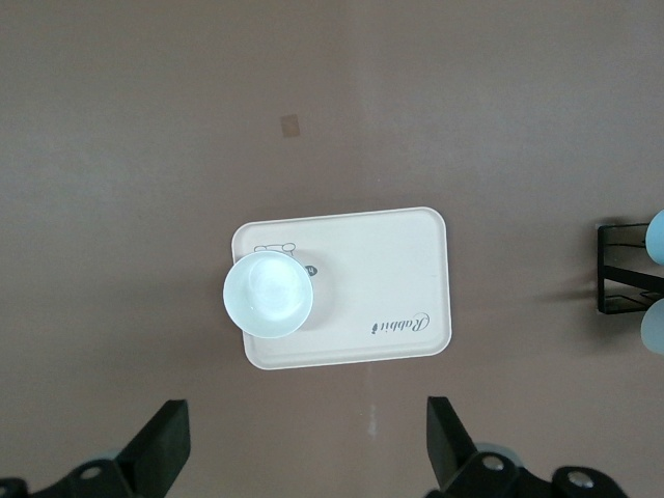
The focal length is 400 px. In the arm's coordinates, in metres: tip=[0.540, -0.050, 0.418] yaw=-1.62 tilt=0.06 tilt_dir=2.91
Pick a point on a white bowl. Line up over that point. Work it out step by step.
White bowl: at (268, 291)
Going straight down, the gripper lands at: (331, 254)
Error right in the image: about -0.091 m
Error up in the image: about -0.050 m
Image right, in the arm's axes = (cos(yaw), sin(yaw)) = (cos(-1.62), sin(-1.62)) = (-0.049, -0.999)
Image up, in the arm's axes = (-sin(yaw), cos(yaw)) = (0.999, -0.049)
Move = error right * image right + error up * image up = -0.091 * (-0.049, -0.999) + (-0.050) * (0.999, -0.049) = (-0.045, 0.093) m
Target = tip + move = (0.540, -0.050) + (-0.045, 0.093) = (0.495, 0.043) m
Distance to move = sqrt((-0.045)^2 + 0.093^2) = 0.103 m
Lined up already (within 0.02 m)? 0.103 >= 0.02, so no
